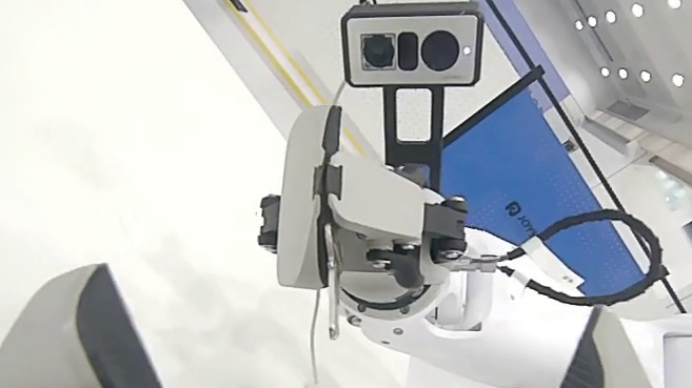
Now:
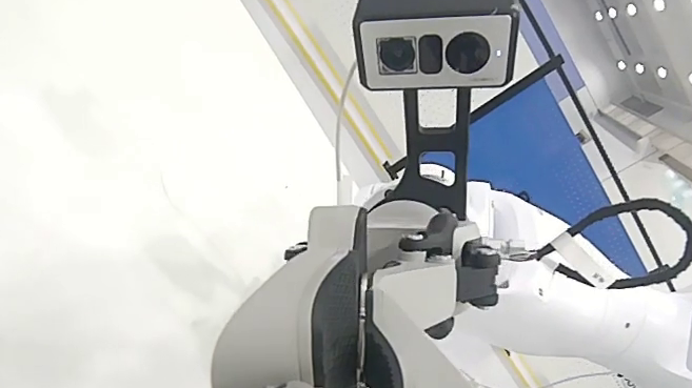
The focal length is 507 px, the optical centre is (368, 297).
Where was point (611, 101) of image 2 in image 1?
[597, 107]
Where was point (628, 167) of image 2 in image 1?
[618, 172]
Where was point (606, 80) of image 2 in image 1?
[590, 87]
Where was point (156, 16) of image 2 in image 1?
[116, 53]
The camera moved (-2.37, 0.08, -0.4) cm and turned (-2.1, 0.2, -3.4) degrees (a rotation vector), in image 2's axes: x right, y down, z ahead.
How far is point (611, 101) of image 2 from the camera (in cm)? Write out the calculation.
Match in image 1: (597, 107)
Lens distortion: small
Corrected for the turn = (597, 107) rotated by (2.1, -0.2, 3.4) degrees = (610, 100)
Parallax in x = 610 - 611 = -1 px, too small to triangulate
Depth by eye ≈ 615.0 cm
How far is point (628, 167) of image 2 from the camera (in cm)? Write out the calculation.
Match in image 1: (618, 172)
Lens distortion: small
Corrected for the turn = (618, 172) rotated by (2.1, -0.2, 3.4) degrees = (626, 168)
Parallax in x = 626 - 628 = -2 px, too small to triangulate
Depth by eye ≈ 580.3 cm
